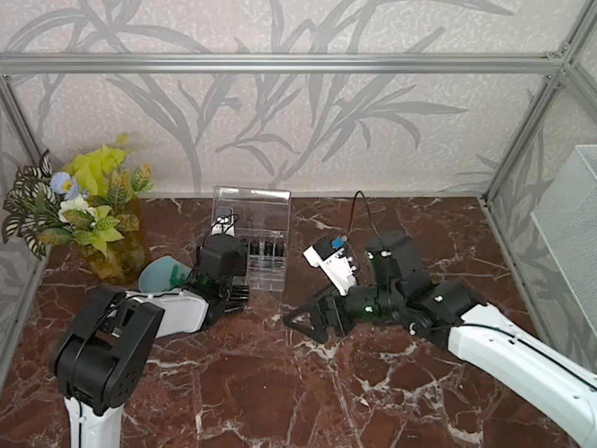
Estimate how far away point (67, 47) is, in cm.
95.5
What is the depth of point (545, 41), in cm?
94.8
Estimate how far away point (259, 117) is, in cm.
110.0
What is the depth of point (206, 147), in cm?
115.7
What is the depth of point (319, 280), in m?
1.060
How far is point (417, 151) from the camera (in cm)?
117.9
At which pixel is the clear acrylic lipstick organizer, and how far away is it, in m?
(264, 224), 1.172 m
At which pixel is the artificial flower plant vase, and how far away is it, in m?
(90, 202), 0.905 m
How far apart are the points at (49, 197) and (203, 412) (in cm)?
51.5
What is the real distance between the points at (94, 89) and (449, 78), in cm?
79.7
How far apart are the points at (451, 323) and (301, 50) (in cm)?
66.4
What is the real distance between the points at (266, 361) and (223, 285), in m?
0.222
